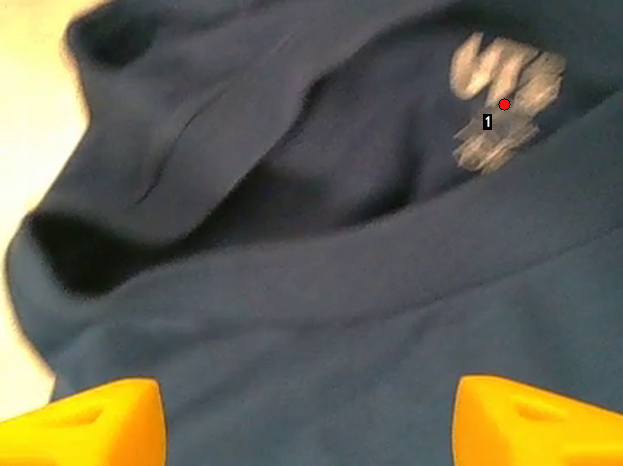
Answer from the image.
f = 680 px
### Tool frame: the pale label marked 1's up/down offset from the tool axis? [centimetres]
up 1.5 centimetres

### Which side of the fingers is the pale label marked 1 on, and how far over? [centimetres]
right 4.6 centimetres

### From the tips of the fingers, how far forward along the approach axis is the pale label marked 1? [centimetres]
7.8 centimetres

